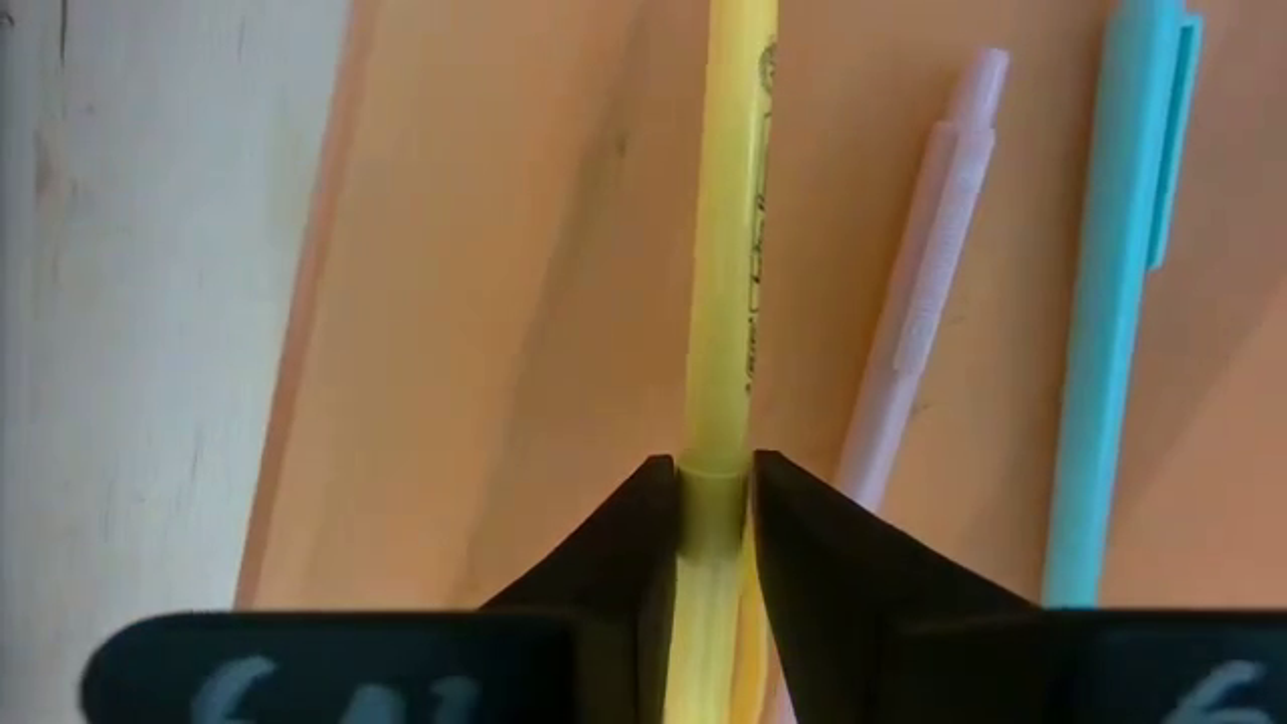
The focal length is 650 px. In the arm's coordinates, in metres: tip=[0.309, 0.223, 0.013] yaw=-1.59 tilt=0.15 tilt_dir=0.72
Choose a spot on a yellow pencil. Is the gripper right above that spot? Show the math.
Yellow pencil: pixel (728, 242)
Going straight down, the gripper lands at: (710, 482)
Offset right in the picture ≈ 0.002 m
Offset up in the picture ≈ 0.040 m
Picture right, in the arm's axes = (cos(yaw), sin(yaw)) = (cos(-1.59), sin(-1.59)) = (-0.019, -1.000)
Picture up, in the arm's axes = (-sin(yaw), cos(yaw)) = (1.000, -0.019)
Move = offset right · picture right + offset up · picture up = 0.002 · (-0.019, -1.000) + 0.040 · (1.000, -0.019) = (0.040, -0.003) m
Goal = tip + move = (0.309, 0.223) + (0.040, -0.003) = (0.349, 0.220) m
Distance to move = √(0.040² + (-0.003)²) = 0.040 m
Lined up (within 0.02 m)? 0.040 ≥ 0.02, so no
